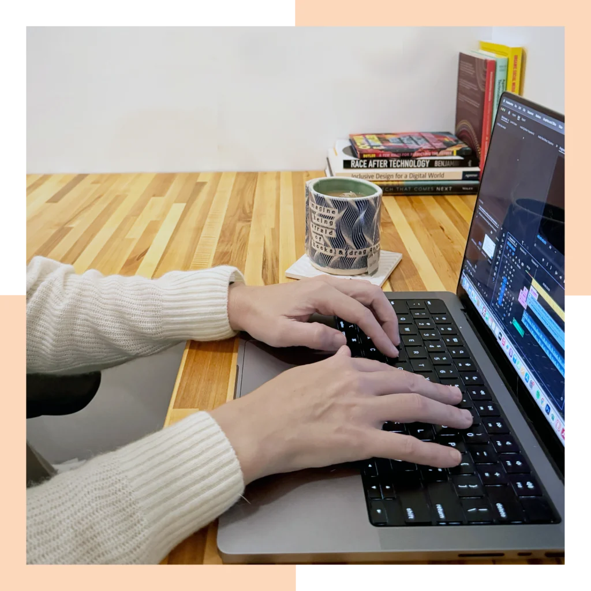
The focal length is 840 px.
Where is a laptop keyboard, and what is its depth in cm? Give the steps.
Location: (480, 445)
Edge pixels: (398, 299), (480, 523)
Apparent span = √((480 − 398)² + (523 − 299)²) = 239 px
Real span ≈ 19.1 cm
Distance from the camera = focal length × real span ÷ apparent span = 840 × 19.1 ÷ 239 = 67.1 cm
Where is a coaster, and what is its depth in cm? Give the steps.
Location: (376, 279)
Edge pixels: (285, 272), (395, 266)
Apparent span = √((395 − 285)² + (272 − 266)²) = 110 px
Real span ≈ 12.9 cm
Distance from the camera = focal length × real span ÷ apparent span = 840 × 12.9 ÷ 110 = 98.5 cm
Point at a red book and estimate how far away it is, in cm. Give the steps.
Location: (474, 101)
Edge pixels: (474, 53), (481, 169)
Apparent span = √((481 − 474)² + (169 − 53)²) = 116 px
Real span ≈ 17.2 cm
Distance from the camera = focal length × real span ÷ apparent span = 840 × 17.2 ÷ 116 = 124.6 cm
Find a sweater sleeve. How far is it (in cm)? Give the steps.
Location: (118, 315)
Edge pixels: (27, 324), (226, 302)
Apparent span = √((226 − 27)² + (324 − 302)²) = 200 px
Real span ≈ 20.4 cm
Distance from the camera = focal length × real span ÷ apparent span = 840 × 20.4 ÷ 200 = 85.7 cm
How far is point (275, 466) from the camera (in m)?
0.669
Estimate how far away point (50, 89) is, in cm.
132.1
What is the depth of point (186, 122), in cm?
135.4
